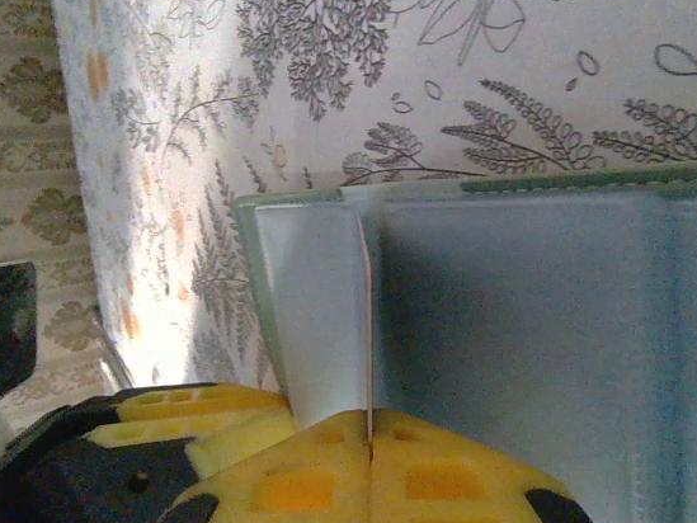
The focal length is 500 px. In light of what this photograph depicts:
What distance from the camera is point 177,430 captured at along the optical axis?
0.160 meters

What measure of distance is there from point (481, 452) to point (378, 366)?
58mm

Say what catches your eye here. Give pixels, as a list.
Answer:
- thin card [368, 312]

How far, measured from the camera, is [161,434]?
15.8cm

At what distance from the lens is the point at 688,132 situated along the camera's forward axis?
0.067 m

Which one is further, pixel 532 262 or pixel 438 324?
pixel 438 324

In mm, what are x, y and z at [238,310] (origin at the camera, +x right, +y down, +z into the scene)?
(-49, 22, 222)

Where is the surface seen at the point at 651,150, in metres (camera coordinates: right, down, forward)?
(0.046, -0.017, 0.072)

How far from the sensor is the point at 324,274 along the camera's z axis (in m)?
0.143

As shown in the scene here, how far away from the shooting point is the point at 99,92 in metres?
0.371

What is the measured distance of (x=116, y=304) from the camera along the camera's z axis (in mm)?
481

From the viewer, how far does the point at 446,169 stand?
106 mm

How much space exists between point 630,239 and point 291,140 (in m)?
0.108

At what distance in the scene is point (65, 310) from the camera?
62.5 centimetres

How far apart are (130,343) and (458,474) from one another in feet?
1.477

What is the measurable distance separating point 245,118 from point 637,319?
0.146 meters

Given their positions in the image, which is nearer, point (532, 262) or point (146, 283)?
point (532, 262)

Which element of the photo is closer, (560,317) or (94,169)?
(560,317)
